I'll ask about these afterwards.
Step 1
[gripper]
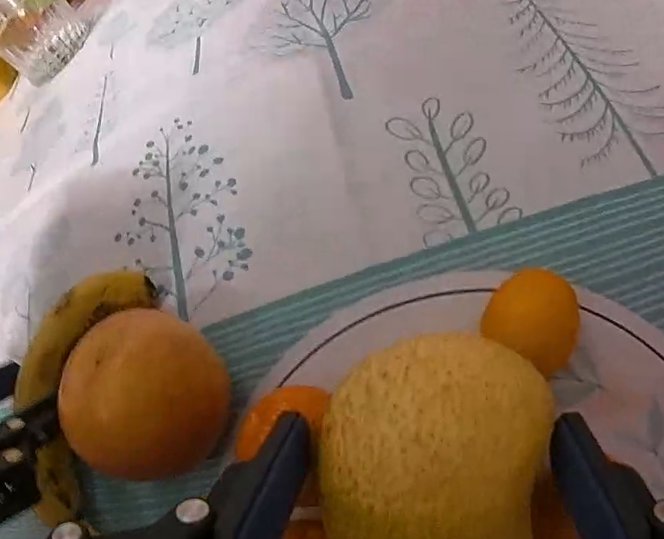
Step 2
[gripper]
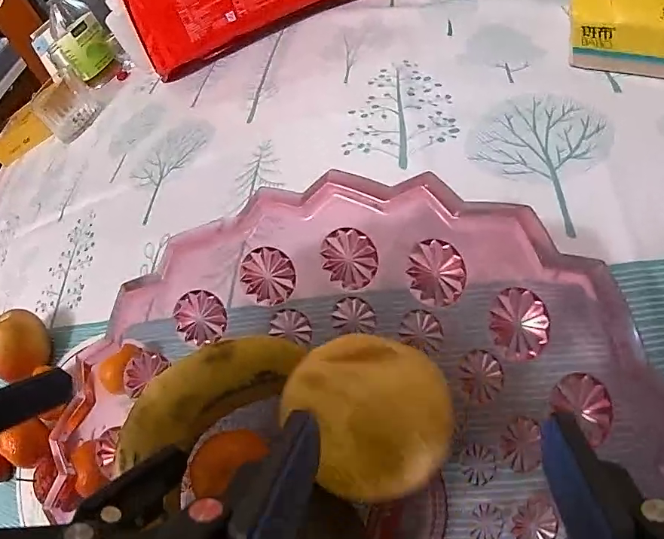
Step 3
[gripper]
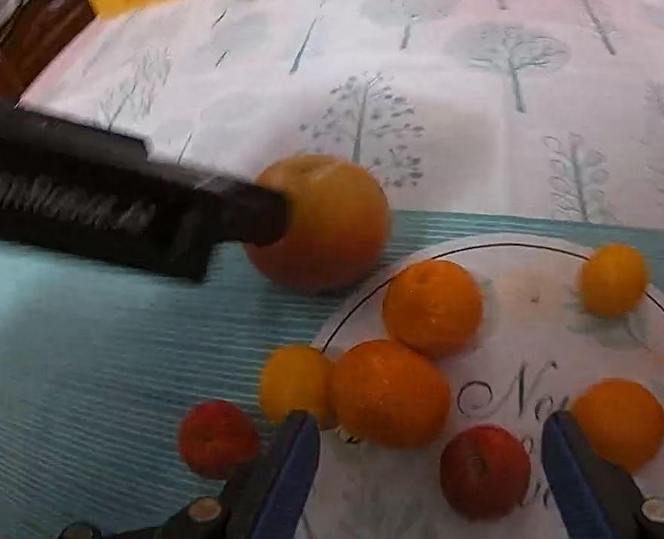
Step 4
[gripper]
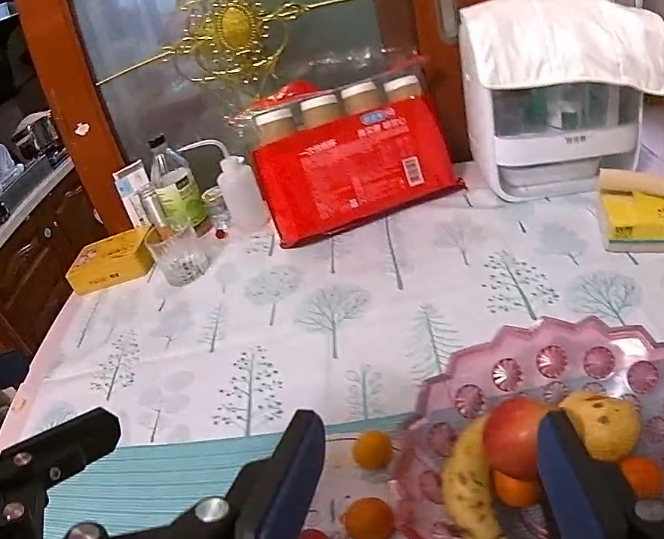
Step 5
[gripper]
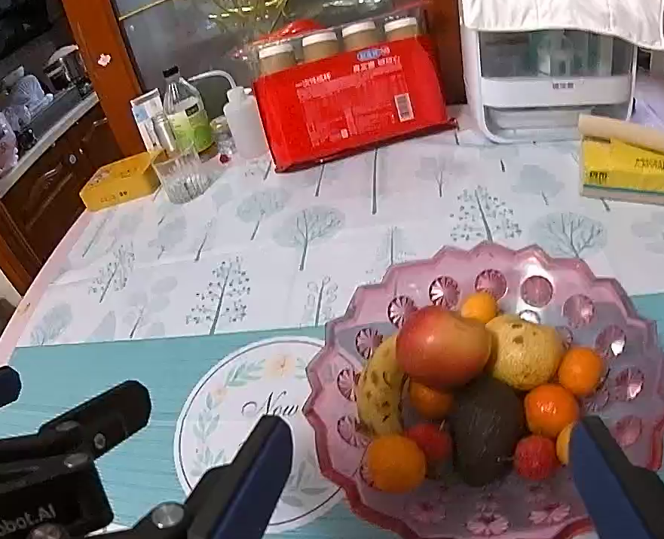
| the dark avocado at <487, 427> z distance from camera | 12 inches |
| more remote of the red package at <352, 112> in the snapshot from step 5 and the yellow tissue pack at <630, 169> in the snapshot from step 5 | the red package |
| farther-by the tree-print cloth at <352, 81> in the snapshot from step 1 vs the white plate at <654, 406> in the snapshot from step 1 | 4 inches |
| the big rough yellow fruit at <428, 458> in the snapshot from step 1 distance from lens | 3 inches |
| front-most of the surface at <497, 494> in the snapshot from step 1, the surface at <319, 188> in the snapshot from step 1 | the surface at <497, 494> in the snapshot from step 1 |
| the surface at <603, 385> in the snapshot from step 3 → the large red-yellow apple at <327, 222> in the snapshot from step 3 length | 5 inches |
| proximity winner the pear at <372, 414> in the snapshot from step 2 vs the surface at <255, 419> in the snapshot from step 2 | the pear at <372, 414> in the snapshot from step 2 |
